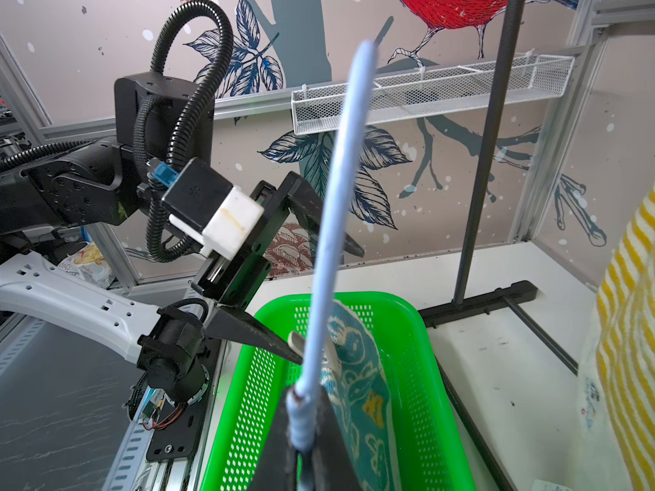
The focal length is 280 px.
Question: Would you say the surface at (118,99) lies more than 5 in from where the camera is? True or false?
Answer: True

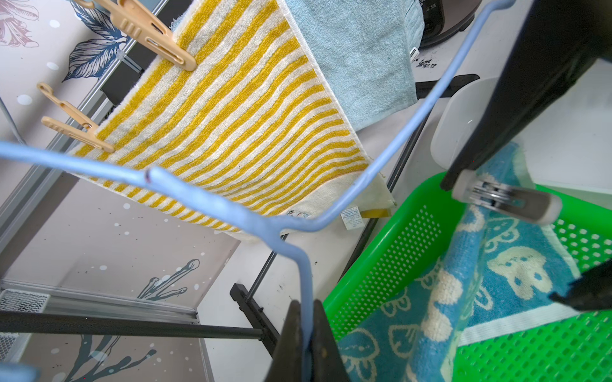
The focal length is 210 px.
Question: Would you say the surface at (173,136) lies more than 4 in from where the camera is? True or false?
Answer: True

